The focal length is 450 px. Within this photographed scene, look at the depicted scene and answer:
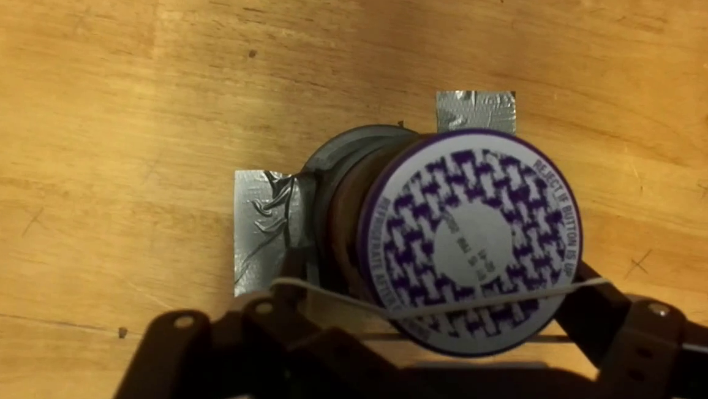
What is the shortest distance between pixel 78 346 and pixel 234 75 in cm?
16.9

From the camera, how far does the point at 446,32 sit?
263mm

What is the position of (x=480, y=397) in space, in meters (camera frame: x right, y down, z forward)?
(0.025, 0.039, 0.088)

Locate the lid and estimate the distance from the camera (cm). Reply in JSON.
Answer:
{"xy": [471, 244], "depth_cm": 12.5}

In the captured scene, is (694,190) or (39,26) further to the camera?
(694,190)

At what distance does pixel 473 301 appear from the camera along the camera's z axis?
0.403ft

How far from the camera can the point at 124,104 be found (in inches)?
9.39

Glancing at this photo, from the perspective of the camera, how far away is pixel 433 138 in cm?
12.5

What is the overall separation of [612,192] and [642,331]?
0.665 feet

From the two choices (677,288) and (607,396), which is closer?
(607,396)

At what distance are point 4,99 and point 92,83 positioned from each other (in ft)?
0.146

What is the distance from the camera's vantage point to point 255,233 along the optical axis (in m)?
0.249

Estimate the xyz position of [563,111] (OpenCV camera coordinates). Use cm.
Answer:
(12.6, -5.3, 27.4)

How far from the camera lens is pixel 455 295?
12.3 centimetres

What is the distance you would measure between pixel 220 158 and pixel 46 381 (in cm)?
15.1

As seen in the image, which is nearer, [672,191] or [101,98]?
[101,98]

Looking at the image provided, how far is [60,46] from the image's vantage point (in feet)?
0.766

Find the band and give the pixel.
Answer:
(499, 300)

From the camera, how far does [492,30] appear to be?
0.874 ft
